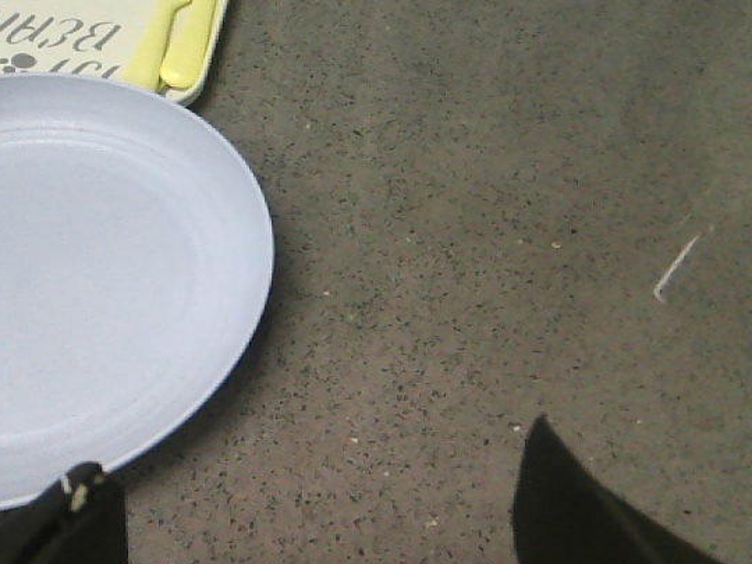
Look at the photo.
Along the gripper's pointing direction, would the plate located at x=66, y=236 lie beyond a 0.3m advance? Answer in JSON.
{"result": false}

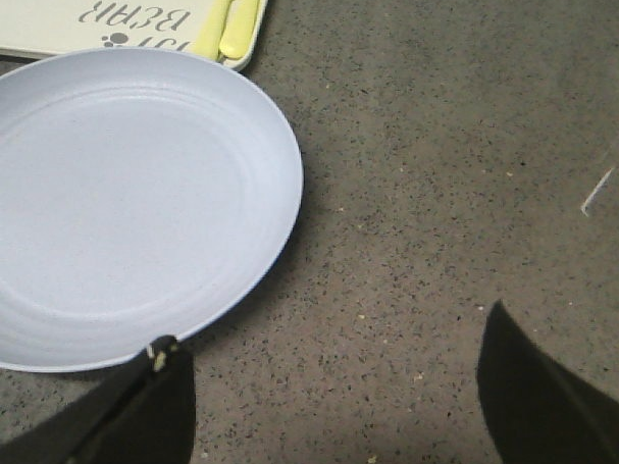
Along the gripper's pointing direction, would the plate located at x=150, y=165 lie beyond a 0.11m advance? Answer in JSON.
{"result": true}

